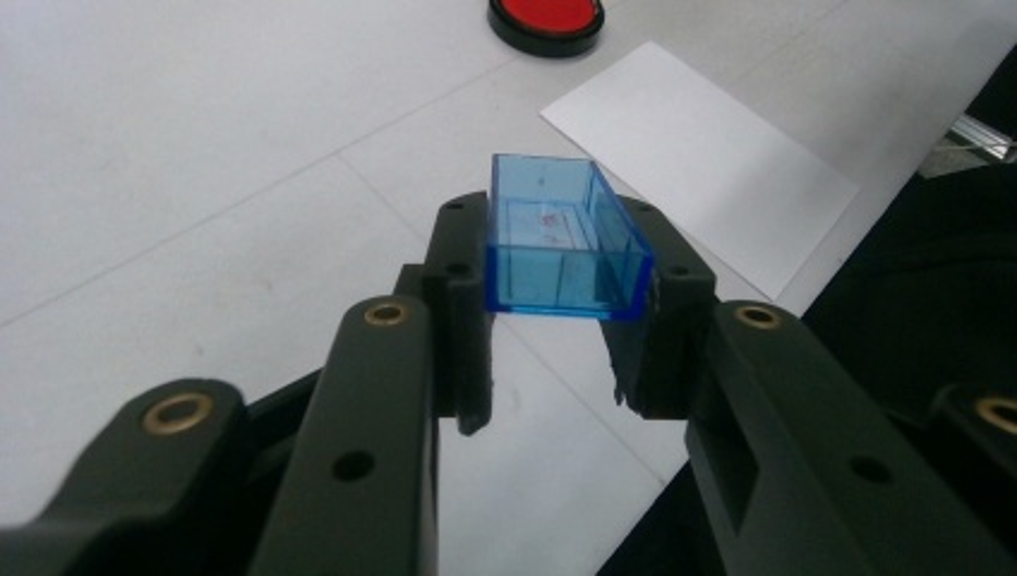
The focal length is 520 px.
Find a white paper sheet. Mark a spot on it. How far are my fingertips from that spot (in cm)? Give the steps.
Where the fingertips would meet: pixel (531, 265), depth ~ 10.8 cm
White paper sheet: pixel (747, 190), depth ~ 26.8 cm
Ahead = object depth - fingertip depth = 26.8 - 10.8 = 16.0 cm
Right of the fingertips ~ 11.9 cm
Down from the fingertips ~ -4.6 cm
Distance = sqrt(ahead**2 + right**2 + down**2) = sqrt(16.0**2 + 11.9**2 + (-4.6)**2) = 20.5 cm
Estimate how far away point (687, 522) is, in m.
0.185
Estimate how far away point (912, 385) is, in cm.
22.0
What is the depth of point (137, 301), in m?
0.192
